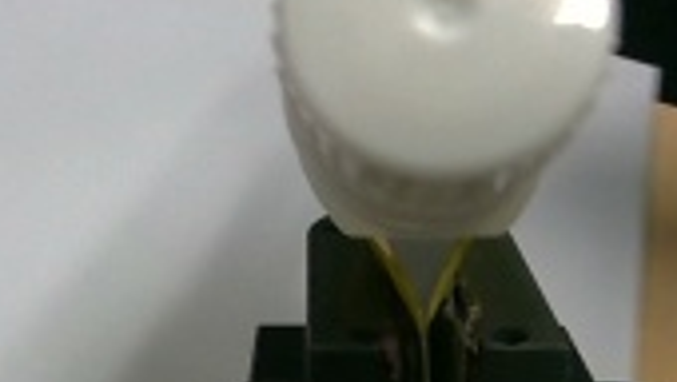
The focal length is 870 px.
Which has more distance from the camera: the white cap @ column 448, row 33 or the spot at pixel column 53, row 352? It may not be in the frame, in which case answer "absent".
spot at pixel column 53, row 352

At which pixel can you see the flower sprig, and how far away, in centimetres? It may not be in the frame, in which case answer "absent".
absent

